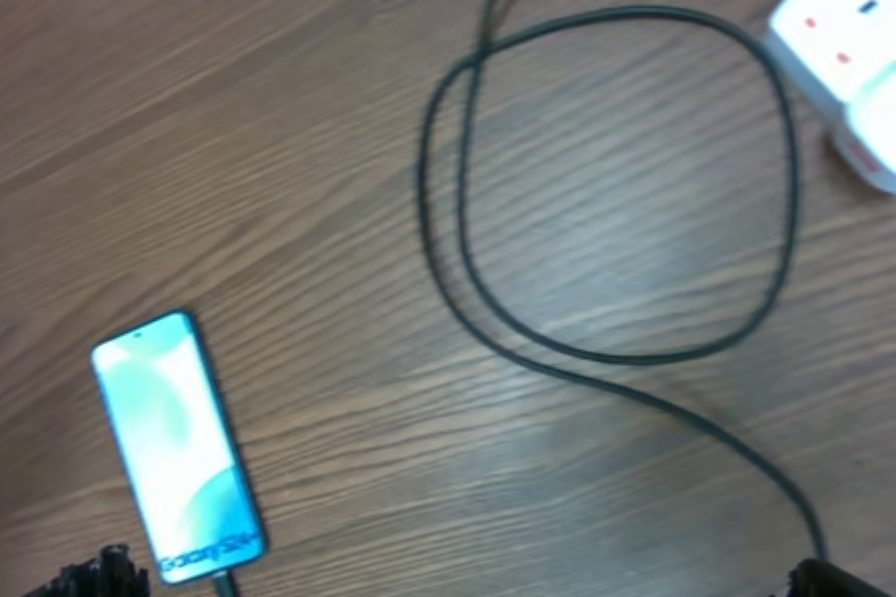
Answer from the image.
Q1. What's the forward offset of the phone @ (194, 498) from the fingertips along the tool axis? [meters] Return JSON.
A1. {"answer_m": 0.245}

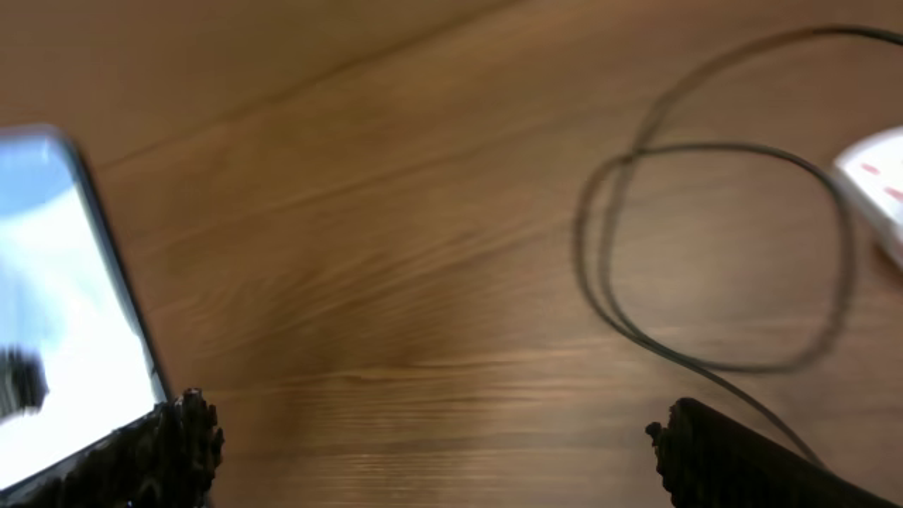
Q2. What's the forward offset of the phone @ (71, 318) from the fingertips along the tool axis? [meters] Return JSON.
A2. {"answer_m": 0.040}

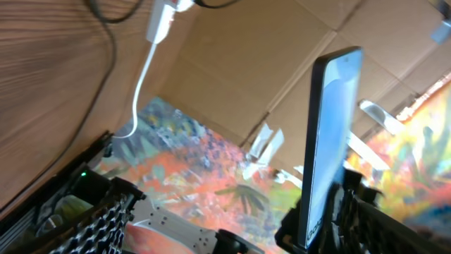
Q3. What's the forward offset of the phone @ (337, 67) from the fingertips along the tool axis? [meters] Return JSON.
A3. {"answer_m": 0.083}

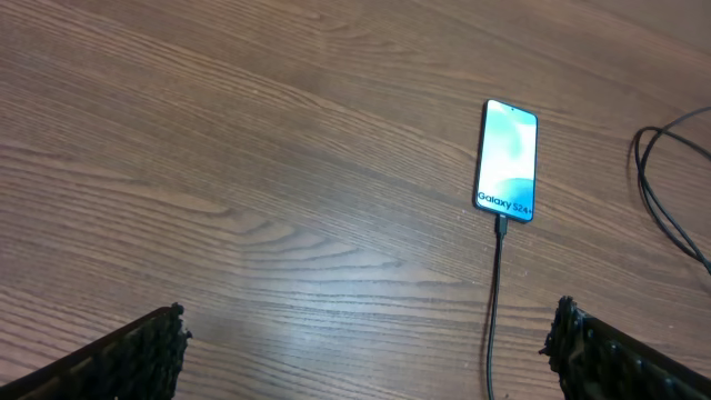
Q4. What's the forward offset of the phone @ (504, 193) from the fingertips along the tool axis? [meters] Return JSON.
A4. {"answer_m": 0.317}

